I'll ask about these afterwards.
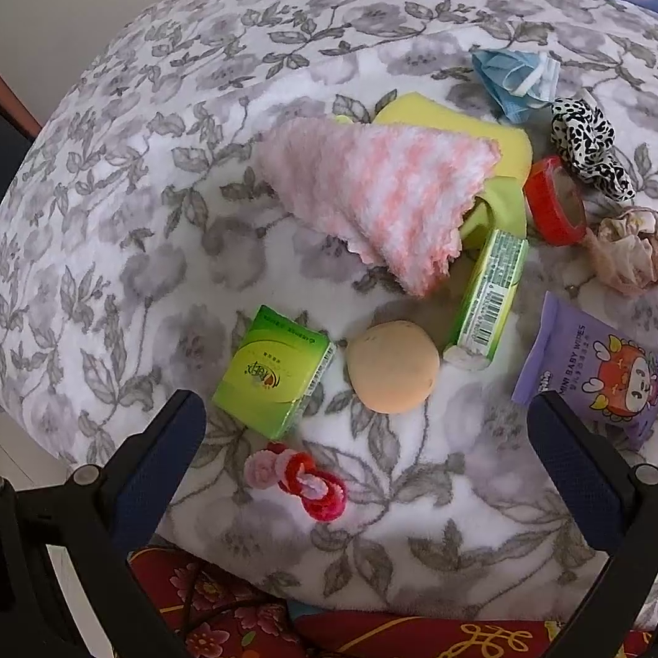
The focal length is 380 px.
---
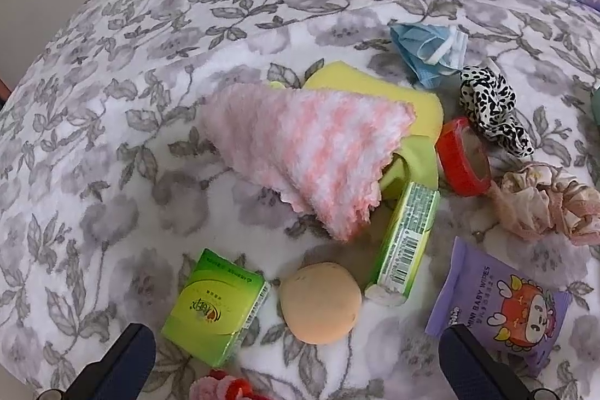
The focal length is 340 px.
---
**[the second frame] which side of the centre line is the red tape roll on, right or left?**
right

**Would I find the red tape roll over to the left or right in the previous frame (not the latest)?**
right

